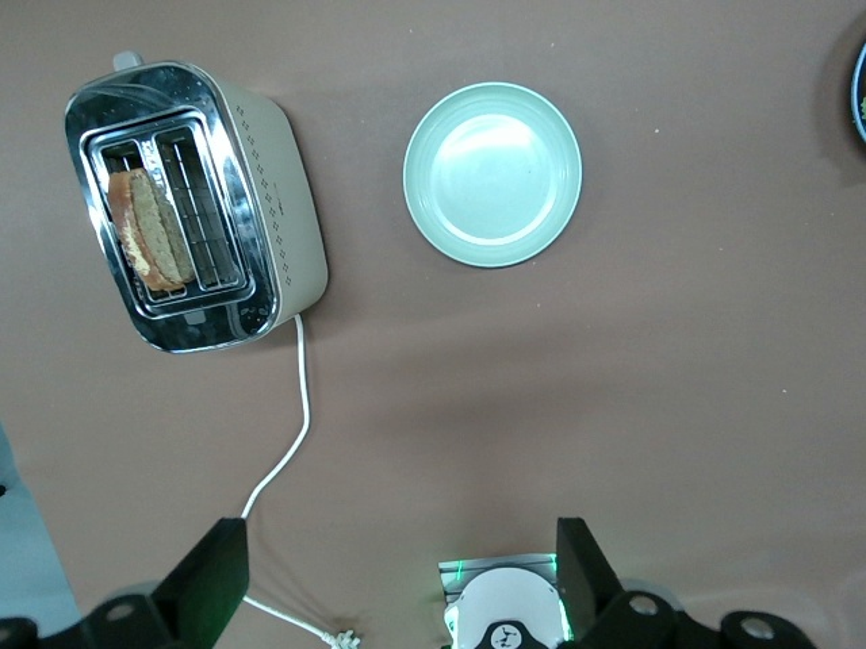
width (the mint-green plate) (cm): 20
width (the toaster) (cm): 22
spatial distance the toaster located at (191, 203) to the mint-green plate located at (493, 172) (cm): 32
the mint-green plate z-depth (cm): 60
